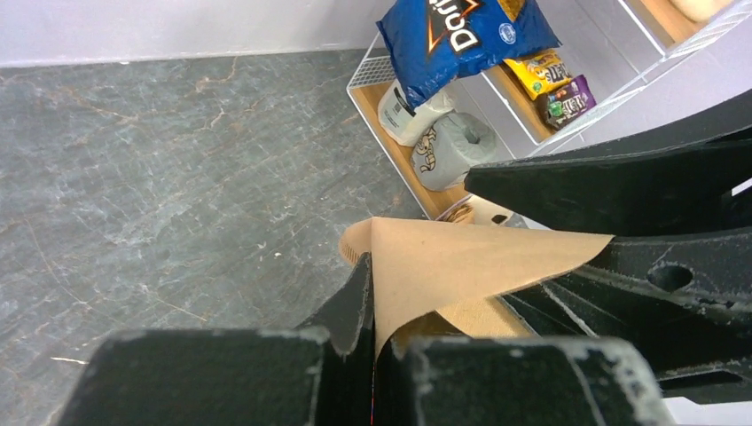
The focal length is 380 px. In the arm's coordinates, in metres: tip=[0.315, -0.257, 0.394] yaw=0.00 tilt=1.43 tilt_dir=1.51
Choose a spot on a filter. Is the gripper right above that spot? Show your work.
Filter: at (461, 259)
Going straight down, the gripper lands at: (377, 261)
Offset right in the image ~ 0.011 m
Offset up in the image ~ -0.012 m
Image right, in the arm's axes = (cos(yaw), sin(yaw)) = (cos(0.00), sin(0.00)) = (1.000, 0.000)
Image up, in the arm's axes = (-sin(yaw), cos(yaw)) = (0.000, 1.000)
Move = offset right * image right + offset up * image up = 0.011 * (1.000, 0.000) + (-0.012) * (0.000, 1.000) = (0.011, -0.012) m
Target = tip + move = (0.315, -0.257) + (0.011, -0.012) = (0.326, -0.269) m
Distance to move = sqrt(0.011**2 + (-0.012)**2) = 0.016 m
Lined up (within 0.02 m)? 0.016 < 0.02, so yes
